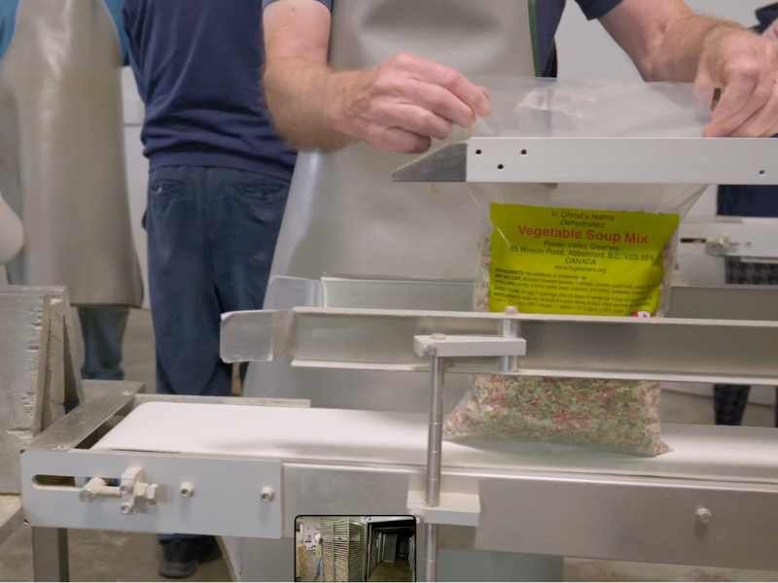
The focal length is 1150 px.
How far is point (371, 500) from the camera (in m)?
1.16
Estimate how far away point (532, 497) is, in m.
1.15
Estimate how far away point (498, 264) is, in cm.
128.2
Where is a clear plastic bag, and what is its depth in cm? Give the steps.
Pixel: (571, 289)
Edges: (553, 440), (600, 85)
Apparent size = sqrt((600 - 553)**2 + (440 - 85)**2) = 358 px
Real size ~ 39.4 cm
Depth = focal length * real size / apparent size = 1150 * 39.4 / 358 = 126.6 cm
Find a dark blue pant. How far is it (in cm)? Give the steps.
Pixel: (205, 265)
Edges: (161, 539), (223, 169)
Apparent size = sqrt((223 - 161)**2 + (539 - 169)**2) = 375 px
Real size ~ 88.5 cm
Depth = focal length * real size / apparent size = 1150 * 88.5 / 375 = 271.4 cm
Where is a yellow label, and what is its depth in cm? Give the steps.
Pixel: (577, 260)
Edges: (491, 260), (662, 260)
Apparent size = 662 - 491 = 171 px
Real size ~ 18.5 cm
Depth = focal length * real size / apparent size = 1150 * 18.5 / 171 = 124.4 cm
